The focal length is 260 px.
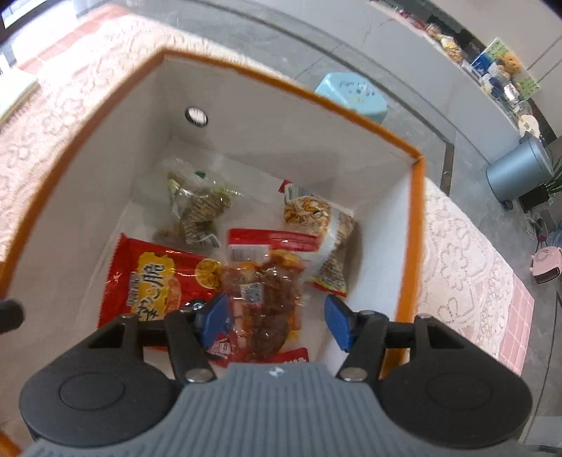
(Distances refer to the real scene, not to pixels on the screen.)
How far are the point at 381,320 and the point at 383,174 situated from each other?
143 mm

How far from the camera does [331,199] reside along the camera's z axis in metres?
0.25

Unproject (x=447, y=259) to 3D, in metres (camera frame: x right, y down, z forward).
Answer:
(0.226, 0.030, 0.297)

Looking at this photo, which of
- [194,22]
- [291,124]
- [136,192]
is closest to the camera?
[291,124]

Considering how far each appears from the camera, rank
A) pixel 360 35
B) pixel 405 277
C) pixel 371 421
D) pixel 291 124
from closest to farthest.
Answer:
pixel 371 421 < pixel 405 277 < pixel 291 124 < pixel 360 35

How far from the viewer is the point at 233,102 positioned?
17.9cm

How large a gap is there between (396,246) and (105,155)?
213 mm

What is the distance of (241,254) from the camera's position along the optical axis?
17.7 cm

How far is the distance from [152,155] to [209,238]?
0.11 m

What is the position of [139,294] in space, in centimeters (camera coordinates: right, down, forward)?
(-10.1, 4.2, 16.9)

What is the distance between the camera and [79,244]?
15.5 cm

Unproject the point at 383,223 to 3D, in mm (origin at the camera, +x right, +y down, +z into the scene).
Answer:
(84, -11, 199)

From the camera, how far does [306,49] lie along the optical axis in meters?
1.04

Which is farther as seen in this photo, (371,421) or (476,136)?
(476,136)

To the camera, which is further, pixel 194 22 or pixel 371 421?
pixel 194 22

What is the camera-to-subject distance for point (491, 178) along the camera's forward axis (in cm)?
109.3

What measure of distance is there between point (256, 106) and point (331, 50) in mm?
1292

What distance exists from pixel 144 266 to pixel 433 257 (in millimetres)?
317

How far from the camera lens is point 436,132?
3.574 ft

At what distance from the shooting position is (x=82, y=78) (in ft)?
0.80

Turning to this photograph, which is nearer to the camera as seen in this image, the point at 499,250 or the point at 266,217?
the point at 266,217

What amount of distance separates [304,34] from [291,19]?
0.581 ft

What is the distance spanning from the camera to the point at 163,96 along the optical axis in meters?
0.18
